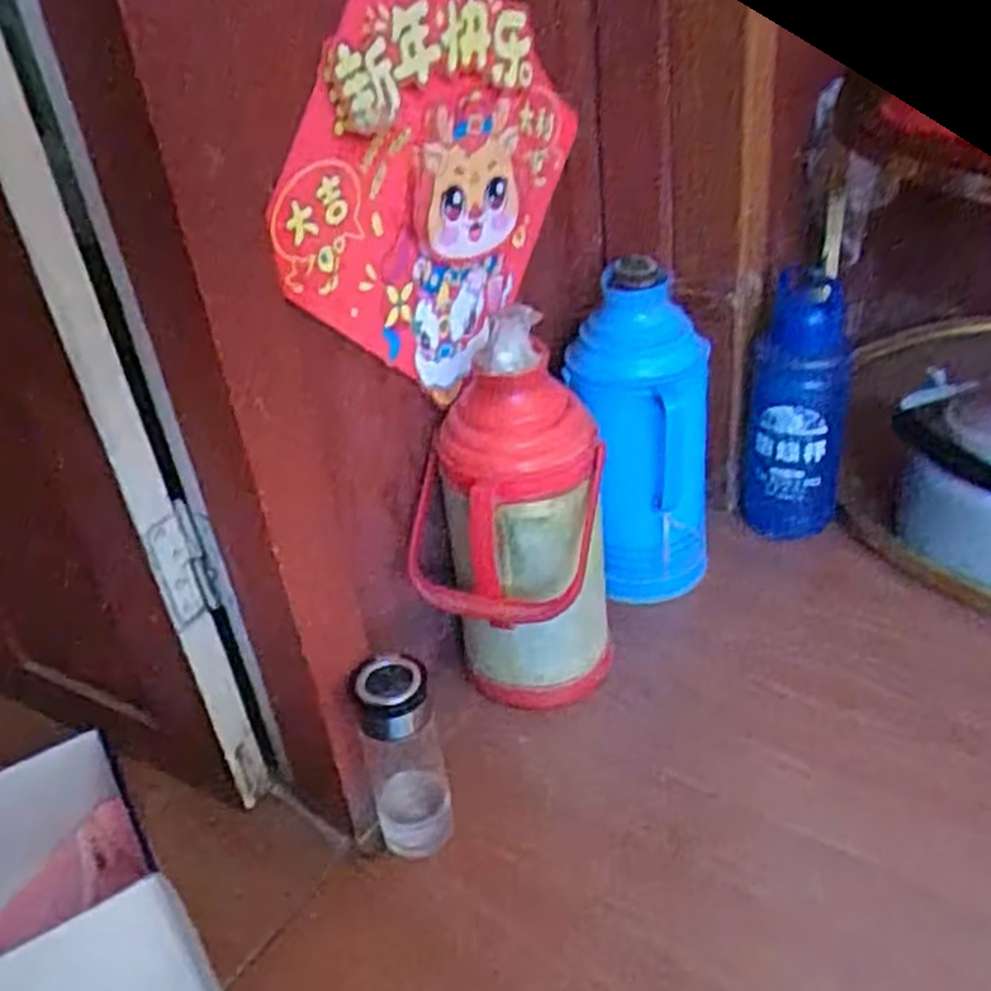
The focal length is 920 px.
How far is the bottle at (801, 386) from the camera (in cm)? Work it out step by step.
Edge pixels: (811, 268), (781, 539)
True size ≈ 32.0 cm
Size in the image = √((811 − 781)² + (539 − 268)²) = 273 px
Depth = focal length × true size ÷ size in the image = 920 × 32.0 ÷ 273 = 107.8 cm
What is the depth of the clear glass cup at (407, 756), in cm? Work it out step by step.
Edge pixels: (382, 653), (424, 858)
True size ≈ 17.8 cm
Size in the image = √((424 − 382)² + (858 − 653)²) = 209 px
Depth = focal length × true size ÷ size in the image = 920 × 17.8 ÷ 209 = 78.4 cm
